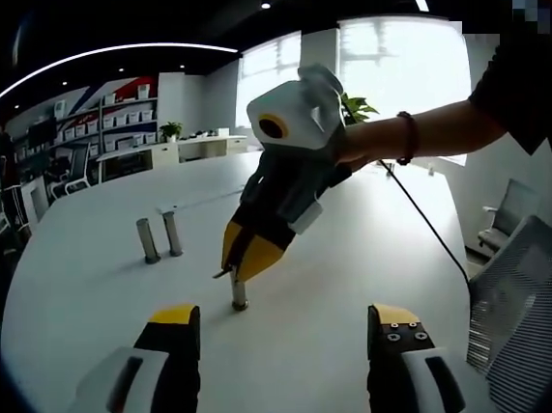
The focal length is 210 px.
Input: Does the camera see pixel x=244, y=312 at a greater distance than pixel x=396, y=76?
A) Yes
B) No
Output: B
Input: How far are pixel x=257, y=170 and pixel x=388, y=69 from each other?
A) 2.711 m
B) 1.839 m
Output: A
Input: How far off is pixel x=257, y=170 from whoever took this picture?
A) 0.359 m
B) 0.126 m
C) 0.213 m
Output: C
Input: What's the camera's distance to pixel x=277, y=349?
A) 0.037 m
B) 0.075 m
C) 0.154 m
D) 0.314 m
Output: C
